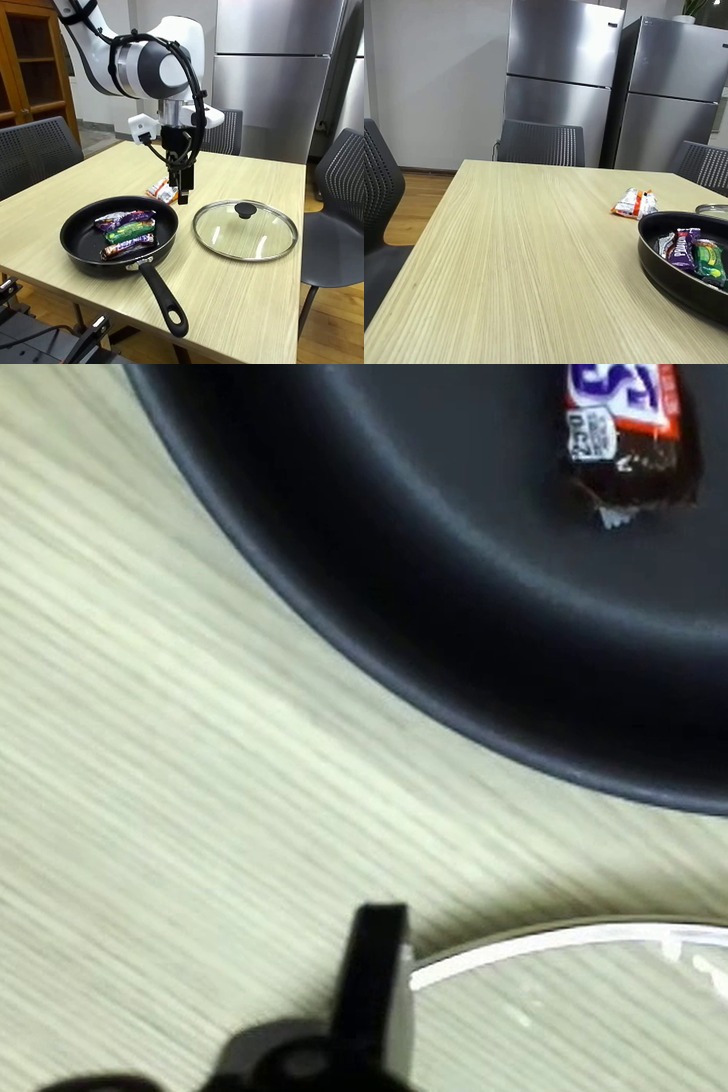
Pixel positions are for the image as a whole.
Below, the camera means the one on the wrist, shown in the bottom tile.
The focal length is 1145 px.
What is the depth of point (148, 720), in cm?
28.9
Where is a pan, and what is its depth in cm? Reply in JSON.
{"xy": [713, 714], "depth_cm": 26.8}
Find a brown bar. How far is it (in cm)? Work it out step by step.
Location: (624, 387)
Opposite edges: (566, 396), (680, 382)
Apparent span = sqrt((680 - 566)^2 + (396 - 382)^2) = 115 px
Physical span ≈ 2.3 cm
Distance = focal length * physical span / apparent span = 1145 * 2.3 / 115 = 22.9 cm
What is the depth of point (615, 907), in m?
0.304
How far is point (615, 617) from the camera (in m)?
0.275
